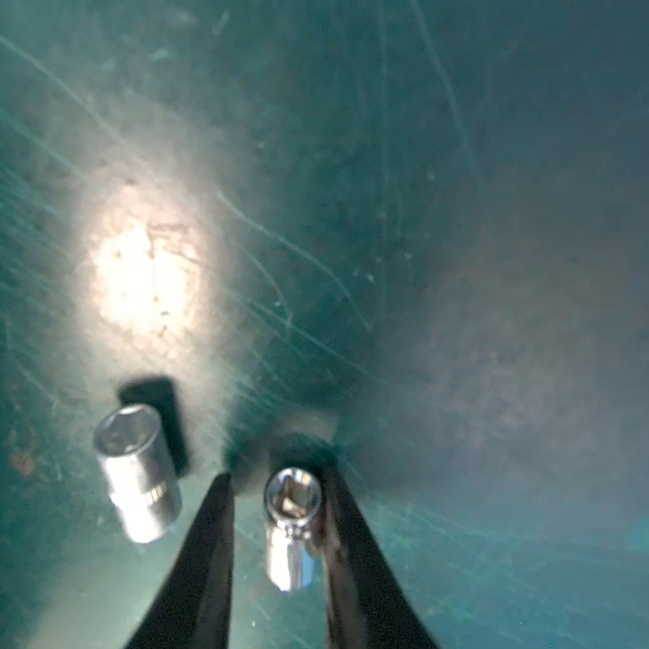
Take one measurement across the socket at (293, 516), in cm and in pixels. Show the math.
Actual size: about 2.6 cm
Edges: (293, 467), (293, 592)
Size in pixels = 592 - 467 = 125 px
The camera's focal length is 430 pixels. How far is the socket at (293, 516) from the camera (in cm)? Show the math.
Distance = focal length * actual size / size in pixels = 430 * 2.6 / 125 = 8.9 cm
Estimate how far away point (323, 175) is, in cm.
6.4
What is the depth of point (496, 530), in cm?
9.4
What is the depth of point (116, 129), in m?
0.064
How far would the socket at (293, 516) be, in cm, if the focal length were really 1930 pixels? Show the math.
Distance = focal length * actual size / size in pixels = 1930 * 2.6 / 125 = 40.1 cm
